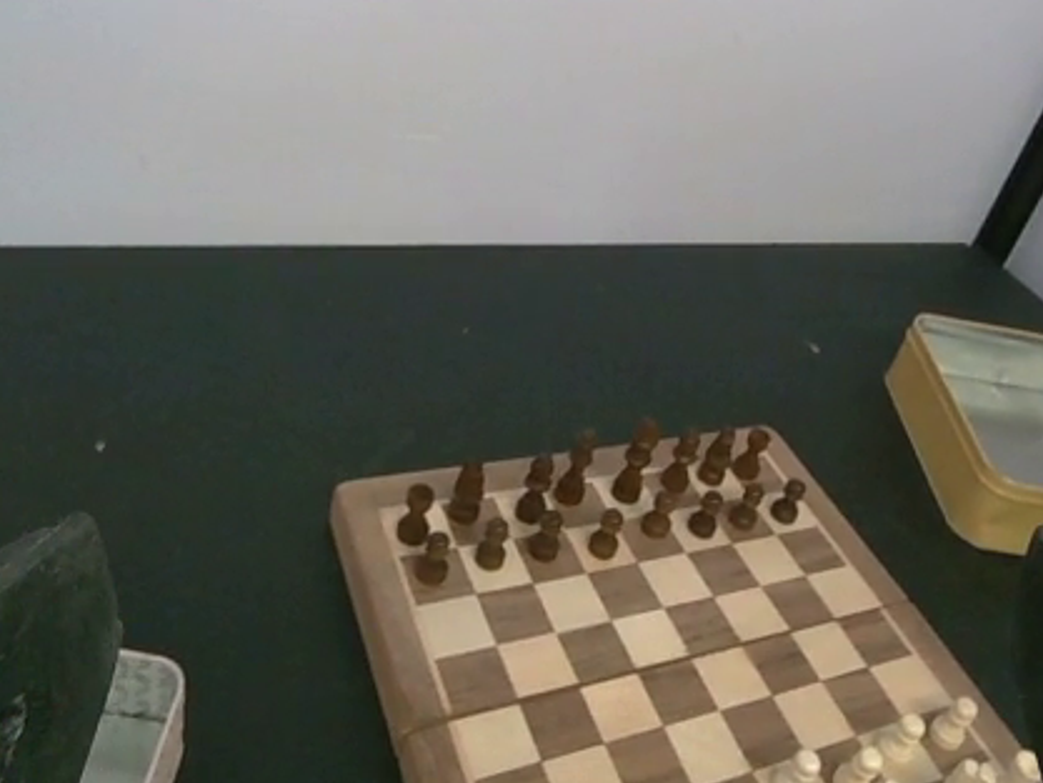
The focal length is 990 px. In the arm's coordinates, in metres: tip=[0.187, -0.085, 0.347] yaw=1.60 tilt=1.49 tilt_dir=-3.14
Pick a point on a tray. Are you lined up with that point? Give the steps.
Tray: pixel (126, 736)
Spot straight below the gripper: below the image
Offset right in the image ≈ -0.109 m
Offset up in the image ≈ 0.177 m
Image right, in the arm's axes = (cos(yaw), sin(yaw)) = (cos(1.60), sin(1.60)) = (-0.029, 1.000)
Image up, in the arm's axes = (-sin(yaw), cos(yaw)) = (-1.000, -0.029)
Move = offset right · image right + offset up · image up = -0.109 · (-0.029, 1.000) + 0.177 · (-1.000, -0.029) = (-0.174, -0.114) m
New position = tip + move = (0.187, -0.085) + (-0.174, -0.114) = (0.013, -0.199) m
Distance to move = √((-0.174)² + (-0.114)²) = 0.208 m
Lined up (within 0.02 m)? 0.208 ≥ 0.02, so no
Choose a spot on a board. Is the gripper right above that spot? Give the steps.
Board: pixel (576, 699)
Spot straight below the gripper: below the image
Offset right in the image ≈ 0.078 m
Offset up in the image ≈ 0.213 m
Image right, in the arm's axes = (cos(yaw), sin(yaw)) = (cos(1.60), sin(1.60)) = (-0.029, 1.000)
Image up, in the arm's axes = (-sin(yaw), cos(yaw)) = (-1.000, -0.029)
Move = offset right · image right + offset up · image up = 0.078 · (-0.029, 1.000) + 0.213 · (-1.000, -0.029) = (-0.215, 0.072) m
New position = tip + move = (0.187, -0.085) + (-0.215, 0.072) = (-0.028, -0.013) m
Distance to move = √((-0.215)² + 0.072²) = 0.227 m
Lined up (within 0.02 m)? 0.227 ≥ 0.02, so no
